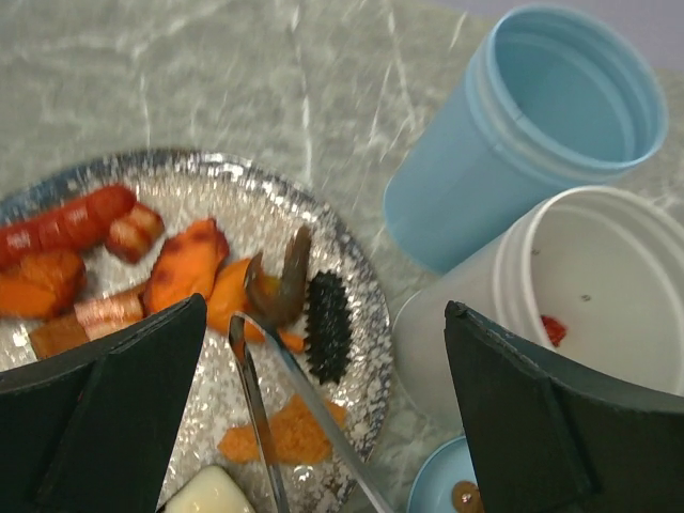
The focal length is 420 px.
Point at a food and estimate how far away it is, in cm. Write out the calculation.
Position in the image: (190, 257)
Edges: (159, 256), (213, 280)
Apparent span = √((213 − 159)² + (280 − 256)²) = 59 px
Physical span ≈ 3.7 cm
Distance = focal length × physical span / apparent span = 420 × 3.7 / 59 = 26.3 cm
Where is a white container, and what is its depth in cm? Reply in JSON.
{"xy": [592, 261], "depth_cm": 23.1}
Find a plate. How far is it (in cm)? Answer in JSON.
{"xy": [258, 207], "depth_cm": 30.2}
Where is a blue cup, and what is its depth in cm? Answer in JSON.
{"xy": [557, 109], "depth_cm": 27.5}
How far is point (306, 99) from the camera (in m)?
0.36
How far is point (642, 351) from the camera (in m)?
0.21
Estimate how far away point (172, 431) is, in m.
0.12
